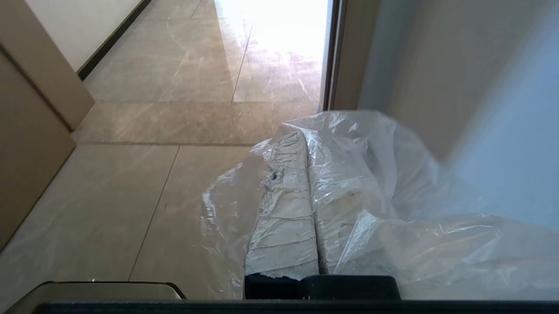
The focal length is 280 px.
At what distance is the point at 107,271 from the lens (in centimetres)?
76.3

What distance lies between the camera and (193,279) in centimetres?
74.2

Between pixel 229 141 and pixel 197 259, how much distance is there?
17.61 inches

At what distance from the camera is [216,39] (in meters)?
1.570

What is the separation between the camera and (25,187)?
874mm

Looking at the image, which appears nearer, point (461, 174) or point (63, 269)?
point (461, 174)

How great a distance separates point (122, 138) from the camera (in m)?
1.092

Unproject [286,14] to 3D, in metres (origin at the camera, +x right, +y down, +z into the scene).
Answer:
(0.047, -0.891, 1.741)

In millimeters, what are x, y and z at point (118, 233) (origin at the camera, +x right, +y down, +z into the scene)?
(-478, 224, 835)

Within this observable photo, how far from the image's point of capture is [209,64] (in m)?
1.406

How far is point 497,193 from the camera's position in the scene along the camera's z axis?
0.370m

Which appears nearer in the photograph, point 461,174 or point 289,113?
point 461,174

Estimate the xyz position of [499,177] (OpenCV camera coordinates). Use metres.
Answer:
(0.290, 0.025, 0.365)

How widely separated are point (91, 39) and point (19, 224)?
1000 millimetres

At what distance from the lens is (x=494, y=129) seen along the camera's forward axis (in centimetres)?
37.5

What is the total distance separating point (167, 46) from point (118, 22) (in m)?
0.383

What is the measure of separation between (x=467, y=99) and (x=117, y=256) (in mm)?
906

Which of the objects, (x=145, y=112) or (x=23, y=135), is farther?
(x=145, y=112)

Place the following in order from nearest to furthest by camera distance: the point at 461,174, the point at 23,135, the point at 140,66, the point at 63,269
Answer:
the point at 461,174, the point at 63,269, the point at 23,135, the point at 140,66

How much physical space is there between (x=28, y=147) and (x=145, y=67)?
686mm

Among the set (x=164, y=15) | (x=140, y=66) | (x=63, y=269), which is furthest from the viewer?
(x=164, y=15)

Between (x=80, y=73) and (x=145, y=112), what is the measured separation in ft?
1.551

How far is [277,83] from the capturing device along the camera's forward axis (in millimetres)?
1281
